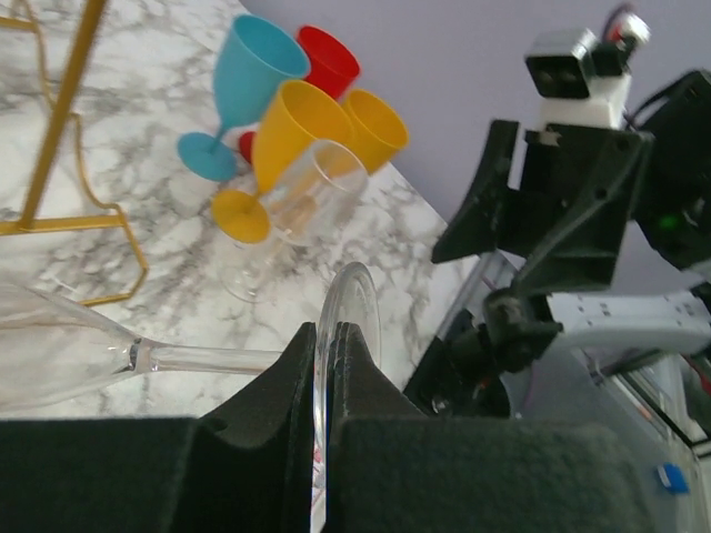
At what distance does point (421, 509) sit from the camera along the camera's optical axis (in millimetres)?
30

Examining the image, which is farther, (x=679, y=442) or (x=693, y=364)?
(x=693, y=364)

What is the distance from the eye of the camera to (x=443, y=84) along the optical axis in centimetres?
77.6

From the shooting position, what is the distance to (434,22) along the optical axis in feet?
2.432

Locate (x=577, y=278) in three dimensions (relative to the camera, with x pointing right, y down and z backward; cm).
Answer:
(14.2, 0.8, -30.9)

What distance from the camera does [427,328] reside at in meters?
0.651

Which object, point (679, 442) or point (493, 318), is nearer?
point (493, 318)

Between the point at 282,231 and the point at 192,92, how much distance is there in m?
0.313

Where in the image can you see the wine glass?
[132,355]

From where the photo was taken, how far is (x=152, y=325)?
0.420 m

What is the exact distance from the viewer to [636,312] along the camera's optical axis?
551 millimetres

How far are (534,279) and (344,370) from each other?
21.8 centimetres

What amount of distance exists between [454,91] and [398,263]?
30.5cm

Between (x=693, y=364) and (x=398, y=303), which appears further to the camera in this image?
(x=693, y=364)

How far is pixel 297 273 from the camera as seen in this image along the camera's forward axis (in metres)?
0.560

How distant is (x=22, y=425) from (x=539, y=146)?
1.209 feet

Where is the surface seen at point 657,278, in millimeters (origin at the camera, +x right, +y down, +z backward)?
(477, 19, -759)

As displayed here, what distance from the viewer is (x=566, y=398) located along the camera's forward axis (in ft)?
2.495
